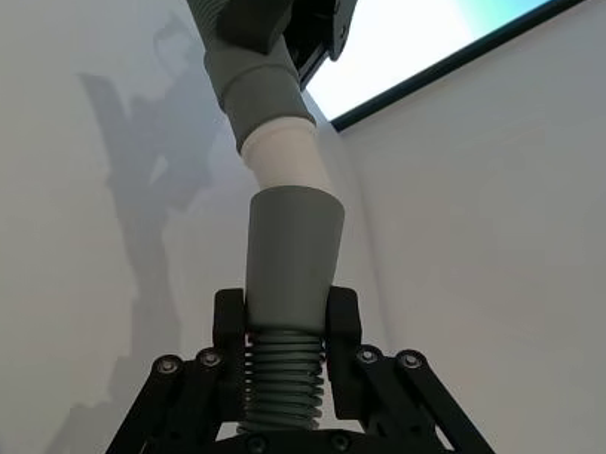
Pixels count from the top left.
distance from the point at (495,212) to the plain socket cuff located at (293,249) is roughly 72 cm
In camera coordinates, the plain socket cuff located at (293,249) has a depth of 16 cm.
In this photo, of the point at (574,218) and the point at (70,54), the more distant one is the point at (574,218).
From where the picture was taken, the point at (137,100) is about 36 cm away.
